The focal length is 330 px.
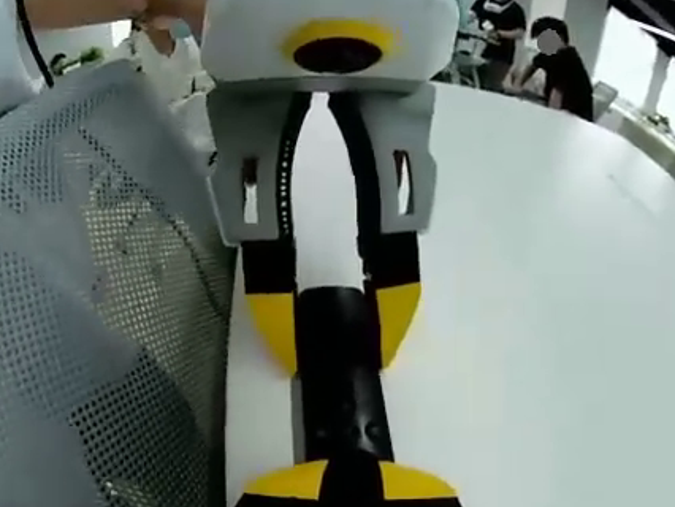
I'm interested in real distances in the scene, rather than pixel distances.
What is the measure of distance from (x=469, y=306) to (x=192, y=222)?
183 mm

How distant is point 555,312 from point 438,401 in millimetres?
116

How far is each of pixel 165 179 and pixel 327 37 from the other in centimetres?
16.1

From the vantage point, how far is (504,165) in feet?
1.206

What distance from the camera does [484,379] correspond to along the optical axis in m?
0.156

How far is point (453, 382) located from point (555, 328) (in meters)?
0.090

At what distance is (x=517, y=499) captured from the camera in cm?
10.6

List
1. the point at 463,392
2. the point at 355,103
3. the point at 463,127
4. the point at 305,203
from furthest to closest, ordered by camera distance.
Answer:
the point at 463,127, the point at 305,203, the point at 463,392, the point at 355,103

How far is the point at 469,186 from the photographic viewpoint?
31.5cm

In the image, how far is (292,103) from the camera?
114 millimetres

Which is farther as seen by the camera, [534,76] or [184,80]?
[534,76]

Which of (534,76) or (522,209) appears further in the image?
(534,76)

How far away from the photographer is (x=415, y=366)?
16.3 cm

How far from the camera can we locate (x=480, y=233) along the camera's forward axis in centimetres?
25.4

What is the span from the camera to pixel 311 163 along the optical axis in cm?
32.8

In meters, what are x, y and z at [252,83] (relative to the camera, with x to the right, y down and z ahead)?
(-0.029, -0.060, 0.103)

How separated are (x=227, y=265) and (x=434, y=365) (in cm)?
14.5

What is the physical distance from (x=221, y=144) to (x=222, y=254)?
0.114 meters

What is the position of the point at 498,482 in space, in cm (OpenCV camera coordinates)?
(7.4, 10.3, 11.4)

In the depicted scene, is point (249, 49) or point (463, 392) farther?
point (463, 392)

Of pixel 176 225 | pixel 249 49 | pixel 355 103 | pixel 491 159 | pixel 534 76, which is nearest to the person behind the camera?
pixel 249 49

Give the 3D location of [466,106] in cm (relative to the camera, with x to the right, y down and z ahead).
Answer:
(24.3, -29.1, 57.1)

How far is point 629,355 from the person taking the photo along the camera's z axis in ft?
0.540
